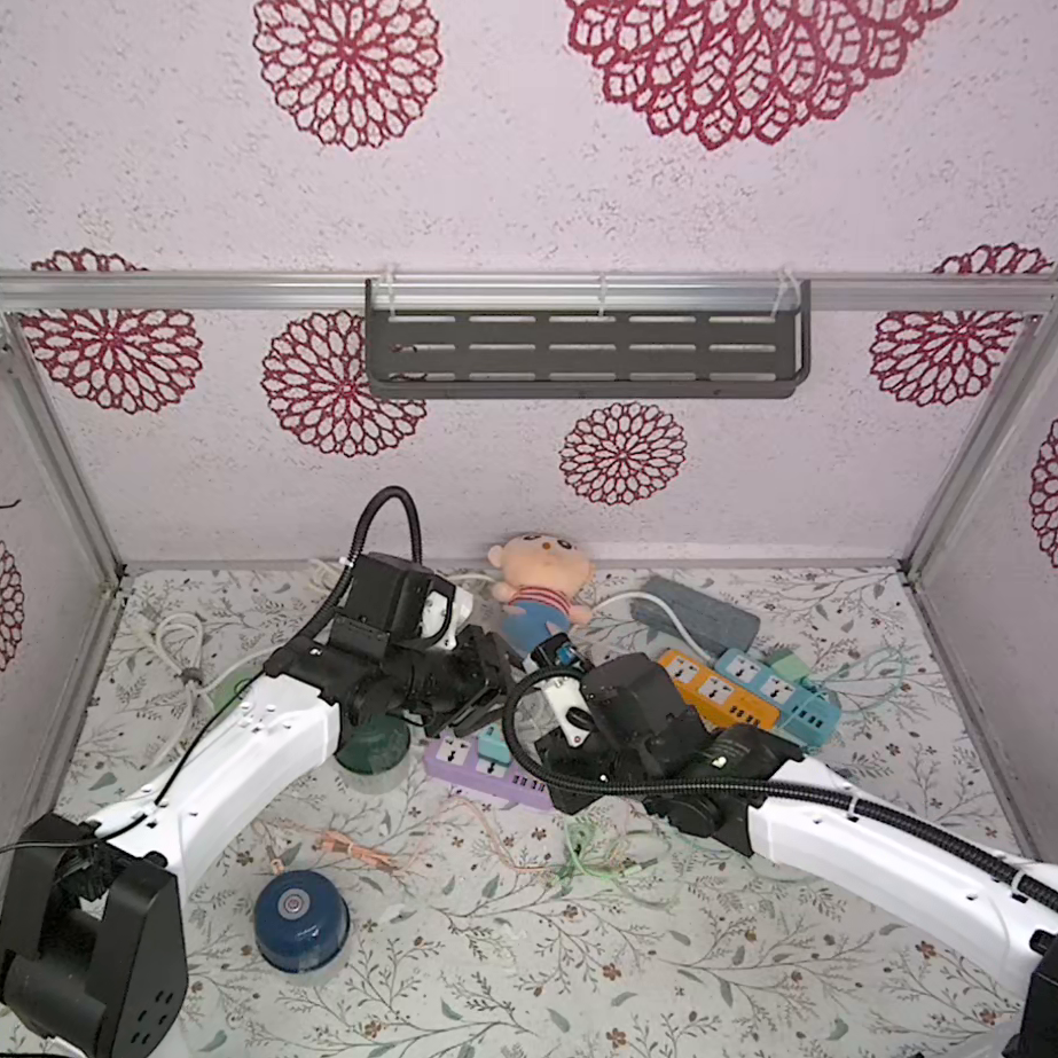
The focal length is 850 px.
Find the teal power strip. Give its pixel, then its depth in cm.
(809, 714), 104.3 cm
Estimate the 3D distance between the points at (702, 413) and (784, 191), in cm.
27.5
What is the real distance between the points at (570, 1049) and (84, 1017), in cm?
51.1
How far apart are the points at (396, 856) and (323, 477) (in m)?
0.52
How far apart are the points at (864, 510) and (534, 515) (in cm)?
47.2
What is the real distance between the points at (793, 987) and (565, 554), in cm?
58.2
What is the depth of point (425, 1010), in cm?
85.1
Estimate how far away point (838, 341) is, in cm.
101.6
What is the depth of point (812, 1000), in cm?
85.4
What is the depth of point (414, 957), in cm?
88.4
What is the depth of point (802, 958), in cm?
88.4
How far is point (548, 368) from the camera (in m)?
0.95
